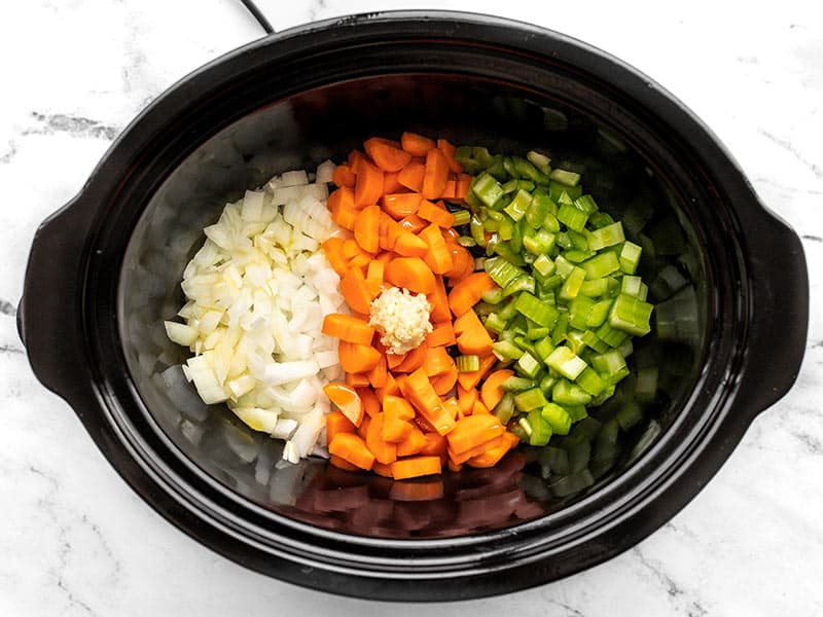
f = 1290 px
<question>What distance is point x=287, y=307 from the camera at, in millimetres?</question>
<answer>Close to 721 millimetres.</answer>
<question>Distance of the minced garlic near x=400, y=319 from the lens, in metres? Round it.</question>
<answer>It's 0.69 metres away.</answer>
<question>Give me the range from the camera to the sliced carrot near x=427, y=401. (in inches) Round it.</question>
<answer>It's roughly 28 inches from the lens.</answer>
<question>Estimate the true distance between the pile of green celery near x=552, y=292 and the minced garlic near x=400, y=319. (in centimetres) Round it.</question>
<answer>Roughly 9 centimetres in a straight line.</answer>
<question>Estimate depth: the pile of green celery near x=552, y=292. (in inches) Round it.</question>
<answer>28 inches or so.</answer>
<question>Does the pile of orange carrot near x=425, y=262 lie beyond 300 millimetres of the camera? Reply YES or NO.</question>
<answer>YES</answer>
